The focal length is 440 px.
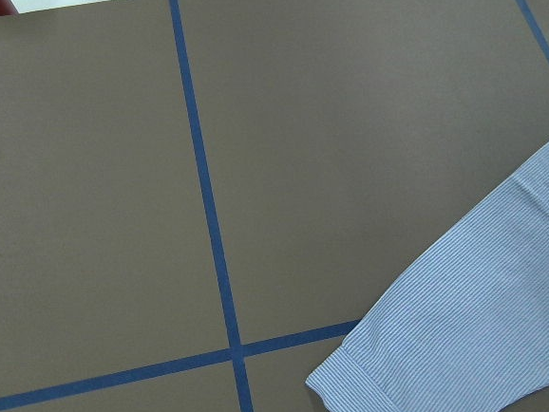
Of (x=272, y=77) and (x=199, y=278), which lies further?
(x=272, y=77)

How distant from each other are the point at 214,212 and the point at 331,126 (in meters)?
0.148

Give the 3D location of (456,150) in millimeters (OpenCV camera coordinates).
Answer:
(182, -56, 447)

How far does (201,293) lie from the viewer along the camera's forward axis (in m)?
0.383

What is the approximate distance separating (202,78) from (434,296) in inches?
12.24

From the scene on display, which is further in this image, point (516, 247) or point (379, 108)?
point (379, 108)

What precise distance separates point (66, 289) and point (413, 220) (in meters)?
0.319

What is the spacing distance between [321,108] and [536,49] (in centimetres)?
25.8

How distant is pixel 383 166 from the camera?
0.437m

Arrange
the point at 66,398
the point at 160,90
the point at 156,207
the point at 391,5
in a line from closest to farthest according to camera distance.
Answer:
the point at 66,398
the point at 156,207
the point at 160,90
the point at 391,5

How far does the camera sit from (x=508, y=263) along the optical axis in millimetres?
407

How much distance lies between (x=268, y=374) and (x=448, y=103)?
0.326 meters

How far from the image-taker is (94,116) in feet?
1.437

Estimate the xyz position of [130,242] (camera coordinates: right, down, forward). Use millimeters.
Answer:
(-130, 33, 395)

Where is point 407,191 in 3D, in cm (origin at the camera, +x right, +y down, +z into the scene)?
(12.8, -1.4, 42.9)

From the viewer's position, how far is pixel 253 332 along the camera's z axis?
0.374 m

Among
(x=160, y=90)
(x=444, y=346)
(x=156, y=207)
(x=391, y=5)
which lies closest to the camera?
(x=444, y=346)

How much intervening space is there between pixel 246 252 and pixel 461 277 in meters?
0.194

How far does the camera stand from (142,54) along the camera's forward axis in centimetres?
46.8

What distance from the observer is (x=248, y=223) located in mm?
408

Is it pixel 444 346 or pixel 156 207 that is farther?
pixel 156 207

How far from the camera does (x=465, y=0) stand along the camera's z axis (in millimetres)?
519

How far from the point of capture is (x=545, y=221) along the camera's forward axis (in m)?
0.425
